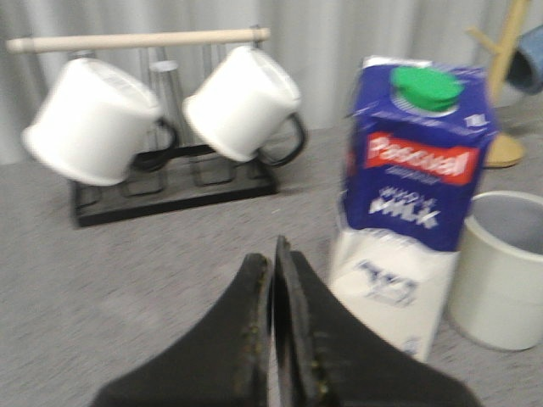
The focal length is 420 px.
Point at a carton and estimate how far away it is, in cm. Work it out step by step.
Location: (416, 204)
Edges: (341, 197), (465, 217)
Apparent span = sqrt((465 - 341)^2 + (217 - 197)^2) = 126 px
Actual span: about 7.2 cm
Depth = focal length * actual span / apparent span = 420 * 7.2 / 126 = 24.0 cm
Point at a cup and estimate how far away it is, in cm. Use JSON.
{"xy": [505, 271], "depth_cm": 28.0}
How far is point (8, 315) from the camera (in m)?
0.341
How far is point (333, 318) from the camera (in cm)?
7.7
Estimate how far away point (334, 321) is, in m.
0.076
